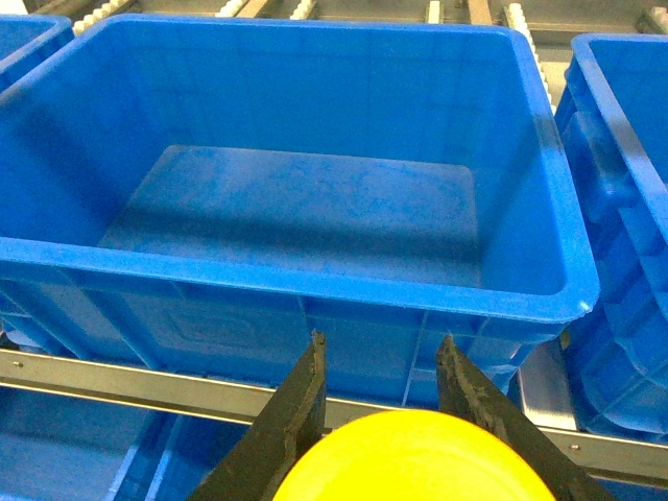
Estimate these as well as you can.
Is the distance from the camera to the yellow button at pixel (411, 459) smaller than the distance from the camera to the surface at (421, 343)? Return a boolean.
True
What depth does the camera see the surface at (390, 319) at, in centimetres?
21.6
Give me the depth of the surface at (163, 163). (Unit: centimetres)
53.0
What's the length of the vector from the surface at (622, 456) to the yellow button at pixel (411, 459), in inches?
13.1
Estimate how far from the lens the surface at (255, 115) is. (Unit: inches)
19.6
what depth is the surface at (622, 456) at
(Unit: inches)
12.0
